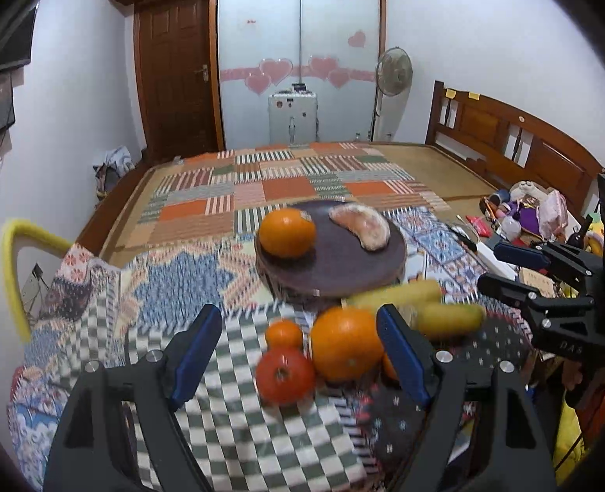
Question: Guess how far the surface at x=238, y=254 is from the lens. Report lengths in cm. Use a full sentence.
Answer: Seen from the camera, the surface at x=238, y=254 lies at a depth of 32.1 cm.

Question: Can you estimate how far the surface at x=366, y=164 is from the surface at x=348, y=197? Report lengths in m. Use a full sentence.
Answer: The surface at x=366, y=164 lies at a distance from the surface at x=348, y=197 of about 0.380 m.

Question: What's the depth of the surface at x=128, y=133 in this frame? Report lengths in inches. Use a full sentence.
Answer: The distance between the lens and the surface at x=128, y=133 is 71.2 in.

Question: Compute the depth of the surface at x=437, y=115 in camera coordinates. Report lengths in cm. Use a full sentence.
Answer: In this image, the depth of the surface at x=437, y=115 is roughly 134.8 cm.

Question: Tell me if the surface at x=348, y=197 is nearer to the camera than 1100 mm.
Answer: yes

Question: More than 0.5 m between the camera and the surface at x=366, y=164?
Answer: yes

